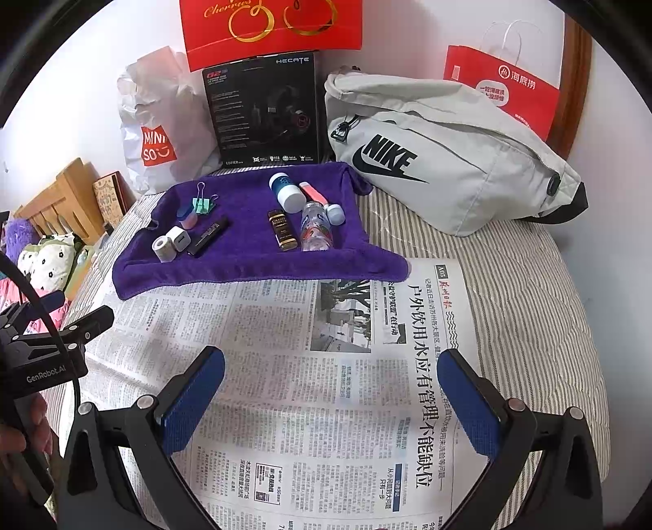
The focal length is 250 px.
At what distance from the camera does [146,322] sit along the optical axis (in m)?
0.259

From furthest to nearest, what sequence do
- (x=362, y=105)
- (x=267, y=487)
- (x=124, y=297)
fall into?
(x=362, y=105) → (x=124, y=297) → (x=267, y=487)

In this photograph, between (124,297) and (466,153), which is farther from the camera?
(124,297)

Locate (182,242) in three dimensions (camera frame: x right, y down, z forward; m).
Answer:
(-0.222, -0.052, 0.323)

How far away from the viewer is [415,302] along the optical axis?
268 millimetres

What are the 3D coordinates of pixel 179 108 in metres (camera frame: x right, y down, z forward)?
(-0.277, -0.307, 0.313)

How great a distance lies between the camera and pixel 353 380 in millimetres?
221

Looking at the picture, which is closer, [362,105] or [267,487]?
[267,487]

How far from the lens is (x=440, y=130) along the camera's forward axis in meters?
0.272

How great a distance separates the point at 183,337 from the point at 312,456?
0.627 ft

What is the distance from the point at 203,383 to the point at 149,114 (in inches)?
17.95

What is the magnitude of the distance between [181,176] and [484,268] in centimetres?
57.6

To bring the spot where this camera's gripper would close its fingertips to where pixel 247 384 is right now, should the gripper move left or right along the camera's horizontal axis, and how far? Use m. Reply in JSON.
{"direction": "left", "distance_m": 0.083}

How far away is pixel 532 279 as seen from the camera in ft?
0.950

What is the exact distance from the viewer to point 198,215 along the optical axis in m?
0.375

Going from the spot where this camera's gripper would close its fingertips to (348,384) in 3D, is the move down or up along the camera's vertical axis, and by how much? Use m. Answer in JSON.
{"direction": "down", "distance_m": 0.063}

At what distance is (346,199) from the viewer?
340 mm

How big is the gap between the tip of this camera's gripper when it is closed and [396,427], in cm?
12.3

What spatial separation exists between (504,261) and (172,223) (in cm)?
54.2

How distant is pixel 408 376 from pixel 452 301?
10.2 centimetres

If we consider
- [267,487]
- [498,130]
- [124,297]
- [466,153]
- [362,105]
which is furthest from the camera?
[362,105]

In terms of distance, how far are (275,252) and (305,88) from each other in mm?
292

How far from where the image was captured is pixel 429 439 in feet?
0.585

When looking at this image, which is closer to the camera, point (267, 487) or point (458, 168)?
point (267, 487)

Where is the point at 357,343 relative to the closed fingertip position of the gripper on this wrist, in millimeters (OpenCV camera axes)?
(24, 30, 116)

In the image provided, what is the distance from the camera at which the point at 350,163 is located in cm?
40.4

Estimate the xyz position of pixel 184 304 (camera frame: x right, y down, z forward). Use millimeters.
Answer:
(-186, 34, 276)
